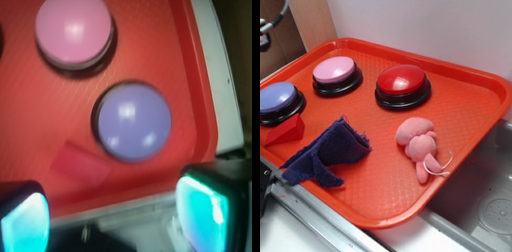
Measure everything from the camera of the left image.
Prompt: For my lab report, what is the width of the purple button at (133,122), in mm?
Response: 74 mm

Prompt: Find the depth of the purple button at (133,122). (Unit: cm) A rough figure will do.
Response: 16 cm

